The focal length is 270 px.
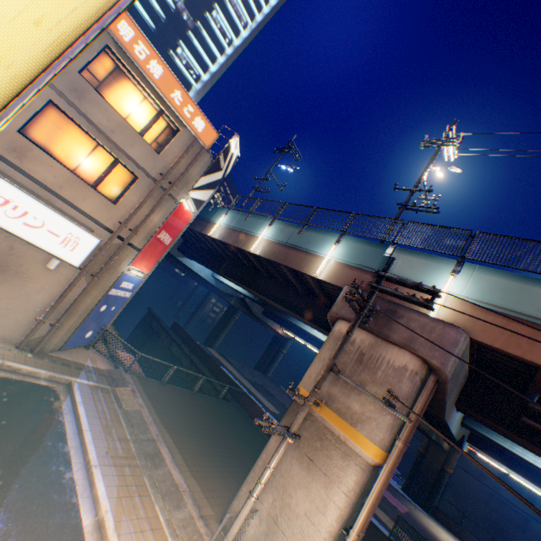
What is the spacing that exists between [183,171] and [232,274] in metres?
10.2

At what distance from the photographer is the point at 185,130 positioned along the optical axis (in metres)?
12.7

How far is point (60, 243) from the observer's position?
420 inches

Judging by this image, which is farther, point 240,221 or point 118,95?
point 240,221

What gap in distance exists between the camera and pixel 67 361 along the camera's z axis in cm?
1197

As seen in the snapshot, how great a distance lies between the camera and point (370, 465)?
24.8ft

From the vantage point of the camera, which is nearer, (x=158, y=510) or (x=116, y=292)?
(x=158, y=510)

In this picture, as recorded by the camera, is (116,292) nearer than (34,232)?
No

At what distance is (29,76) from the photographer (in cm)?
215

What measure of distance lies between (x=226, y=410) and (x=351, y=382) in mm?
13863

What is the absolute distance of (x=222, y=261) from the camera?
2328cm

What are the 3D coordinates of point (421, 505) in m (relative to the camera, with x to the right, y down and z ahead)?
(15.65, 24.42, 28.06)

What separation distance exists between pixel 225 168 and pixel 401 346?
13461mm

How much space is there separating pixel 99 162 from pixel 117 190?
1.26 m

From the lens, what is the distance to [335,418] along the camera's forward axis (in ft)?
27.7

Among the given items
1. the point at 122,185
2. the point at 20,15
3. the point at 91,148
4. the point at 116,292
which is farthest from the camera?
the point at 116,292

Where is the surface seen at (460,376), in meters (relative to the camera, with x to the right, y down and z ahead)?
(6.64, 3.71, 9.46)

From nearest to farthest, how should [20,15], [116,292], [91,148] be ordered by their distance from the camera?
[20,15]
[91,148]
[116,292]

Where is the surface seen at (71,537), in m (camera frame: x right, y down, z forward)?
(-4.48, 6.00, 6.08)

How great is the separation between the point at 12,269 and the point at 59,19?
11.4 meters

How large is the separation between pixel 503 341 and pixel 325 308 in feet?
28.0

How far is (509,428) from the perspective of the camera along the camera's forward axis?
30.5 feet

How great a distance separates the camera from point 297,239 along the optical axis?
48.1 feet
